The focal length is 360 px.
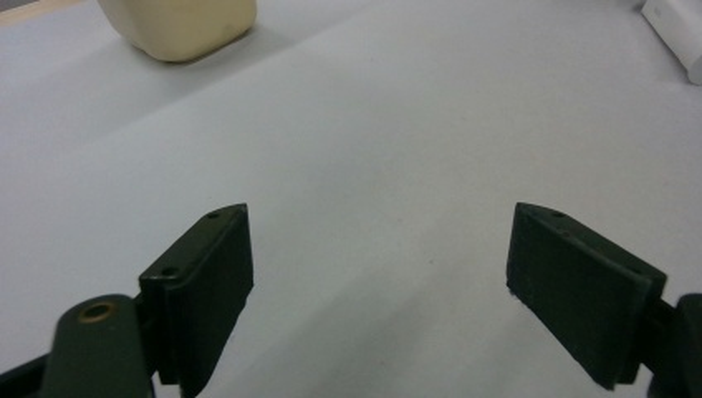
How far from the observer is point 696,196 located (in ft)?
0.539

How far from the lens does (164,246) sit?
0.154 meters

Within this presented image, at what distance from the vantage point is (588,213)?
0.160 metres

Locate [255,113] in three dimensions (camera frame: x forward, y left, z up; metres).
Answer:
(0.208, 0.055, 0.050)

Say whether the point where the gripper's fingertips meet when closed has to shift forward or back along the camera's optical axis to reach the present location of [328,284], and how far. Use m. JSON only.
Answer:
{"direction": "forward", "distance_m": 0.028}

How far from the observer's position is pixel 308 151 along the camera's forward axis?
0.187m

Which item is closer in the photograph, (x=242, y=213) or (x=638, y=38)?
(x=242, y=213)

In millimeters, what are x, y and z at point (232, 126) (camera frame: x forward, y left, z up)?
(201, 66, 40)

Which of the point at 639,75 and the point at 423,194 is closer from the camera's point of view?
the point at 423,194

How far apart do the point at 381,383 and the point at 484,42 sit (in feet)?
0.760

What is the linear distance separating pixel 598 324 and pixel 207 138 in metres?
0.187

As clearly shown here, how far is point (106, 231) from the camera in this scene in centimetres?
15.9

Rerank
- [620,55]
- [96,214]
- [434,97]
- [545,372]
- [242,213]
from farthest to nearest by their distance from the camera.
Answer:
[620,55]
[434,97]
[96,214]
[545,372]
[242,213]

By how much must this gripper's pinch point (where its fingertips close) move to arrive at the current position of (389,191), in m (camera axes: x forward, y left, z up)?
(0.057, -0.009, 0.011)

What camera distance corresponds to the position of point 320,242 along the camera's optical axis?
0.154 meters

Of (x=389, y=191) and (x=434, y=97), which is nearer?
(x=389, y=191)

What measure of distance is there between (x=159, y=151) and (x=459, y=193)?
0.509ft

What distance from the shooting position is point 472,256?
0.486 feet

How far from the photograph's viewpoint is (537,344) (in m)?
0.126

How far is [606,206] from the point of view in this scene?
162 millimetres

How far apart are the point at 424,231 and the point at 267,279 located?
6.9 centimetres

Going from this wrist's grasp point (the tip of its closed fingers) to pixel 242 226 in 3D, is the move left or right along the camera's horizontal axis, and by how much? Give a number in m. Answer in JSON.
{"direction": "left", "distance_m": 0.037}

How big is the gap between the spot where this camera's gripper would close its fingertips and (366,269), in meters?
0.038

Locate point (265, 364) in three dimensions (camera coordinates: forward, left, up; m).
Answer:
(0.124, 0.030, -0.057)

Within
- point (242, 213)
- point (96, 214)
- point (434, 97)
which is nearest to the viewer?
point (242, 213)

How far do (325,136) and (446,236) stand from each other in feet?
0.275

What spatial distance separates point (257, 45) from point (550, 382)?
10.01 inches
